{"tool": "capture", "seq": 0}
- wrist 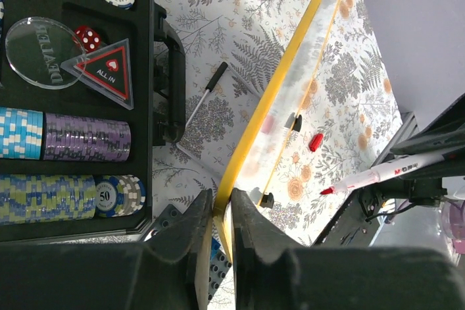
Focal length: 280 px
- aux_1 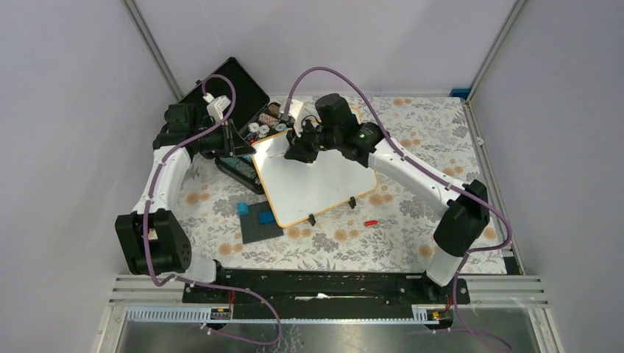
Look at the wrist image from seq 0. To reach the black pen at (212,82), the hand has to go left.
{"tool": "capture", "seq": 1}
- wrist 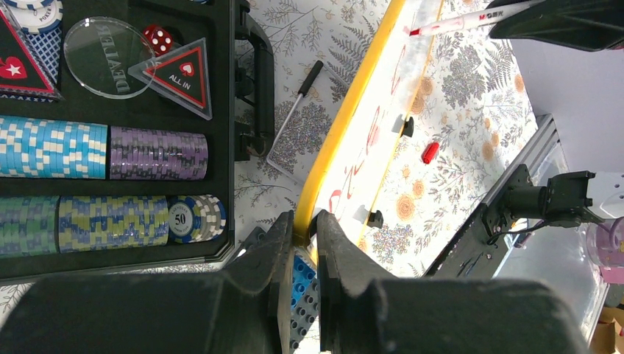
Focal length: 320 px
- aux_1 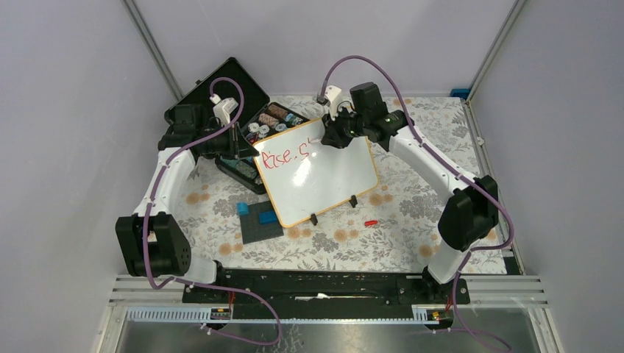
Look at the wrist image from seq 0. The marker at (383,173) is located 97 mm from the end effector's fingertips.
